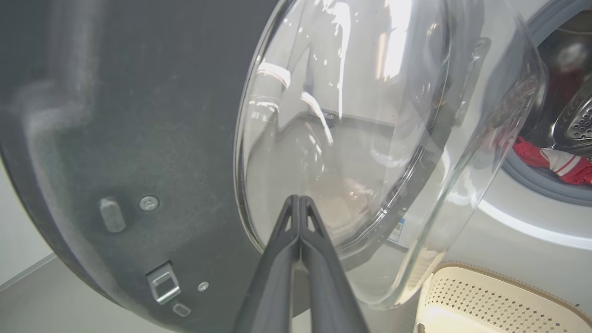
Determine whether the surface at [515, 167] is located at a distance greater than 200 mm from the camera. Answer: yes
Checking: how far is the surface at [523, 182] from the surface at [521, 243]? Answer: 126 mm
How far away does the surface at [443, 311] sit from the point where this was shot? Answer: 479 mm
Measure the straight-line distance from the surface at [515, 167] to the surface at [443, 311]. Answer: 332 mm
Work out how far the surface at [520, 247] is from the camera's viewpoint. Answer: 414 mm
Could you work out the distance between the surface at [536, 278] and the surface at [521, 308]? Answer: 67 mm
